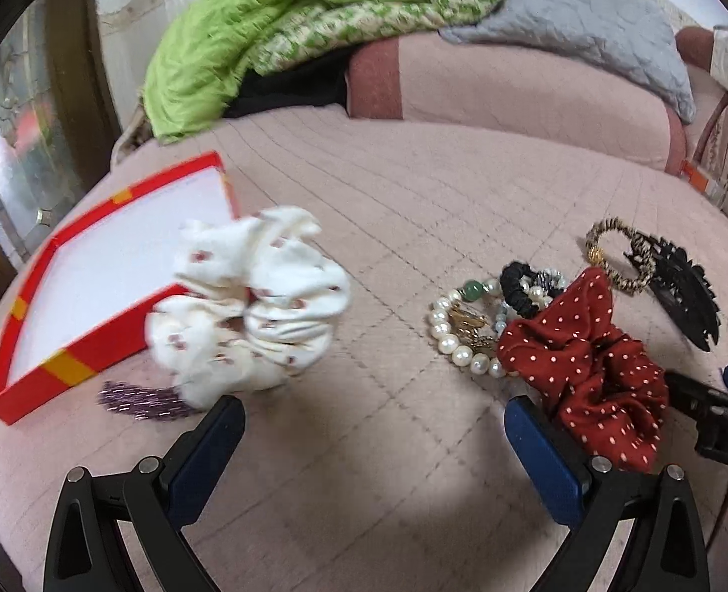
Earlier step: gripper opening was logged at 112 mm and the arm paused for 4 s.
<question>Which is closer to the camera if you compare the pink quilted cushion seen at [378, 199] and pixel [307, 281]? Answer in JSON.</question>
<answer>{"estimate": "pixel [307, 281]"}</answer>
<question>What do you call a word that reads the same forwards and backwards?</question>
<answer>A palindrome</answer>
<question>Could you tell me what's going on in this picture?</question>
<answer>A gripper with two dark fingers is over a pale pink quilted surface scattered with scrunchies, beaded jewellery and a red-edged white tray or board, with fabrics piled behind.</answer>
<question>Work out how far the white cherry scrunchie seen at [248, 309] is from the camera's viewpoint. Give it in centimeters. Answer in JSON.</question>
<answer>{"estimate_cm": 13}</answer>
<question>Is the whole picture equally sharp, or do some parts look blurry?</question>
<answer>Some parts look blurry</answer>
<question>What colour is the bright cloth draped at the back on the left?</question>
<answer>Lime green</answer>
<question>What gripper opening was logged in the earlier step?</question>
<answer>112 mm</answer>
